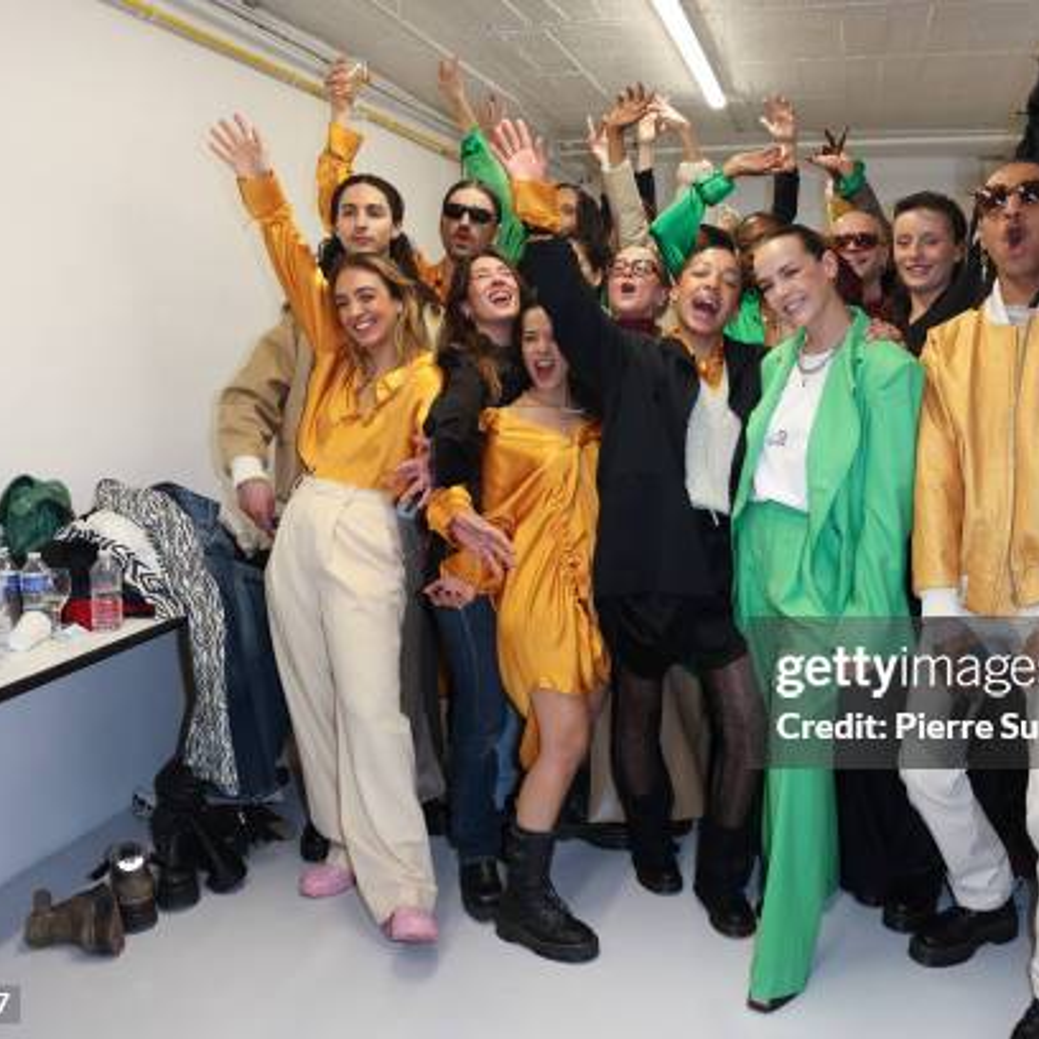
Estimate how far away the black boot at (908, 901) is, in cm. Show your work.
Edge pixels: (881, 904), (939, 904)
Actual size: about 14.3 cm
Size in the image = 939 - 881 = 58 px
Focal length: about 1000 px
Distance from the camera = focal length * actual size / size in the image = 1000 * 14.3 / 58 = 246.6 cm
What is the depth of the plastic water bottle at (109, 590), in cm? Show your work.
Edge pixels: (104, 550), (108, 631)
Actual size: about 20.5 cm
Size in the image = sqrt((108 - 104)^2 + (631 - 550)^2) = 81 px
Distance from the camera = focal length * actual size / size in the image = 1000 * 20.5 / 81 = 253.1 cm
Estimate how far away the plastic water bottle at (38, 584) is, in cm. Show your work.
Edge pixels: (36, 552), (39, 612)
Actual size: about 15.1 cm
Size in the image = sqrt((39 - 36)^2 + (612 - 552)^2) = 60 px
Distance from the camera = focal length * actual size / size in the image = 1000 * 15.1 / 60 = 251.7 cm
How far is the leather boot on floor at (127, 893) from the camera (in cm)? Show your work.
Edge pixels: (118, 844), (146, 930)
Actual size: about 22.6 cm
Size in the image = sqrt((146 - 118)^2 + (930 - 844)^2) = 90 px
Distance from the camera = focal length * actual size / size in the image = 1000 * 22.6 / 90 = 251.1 cm
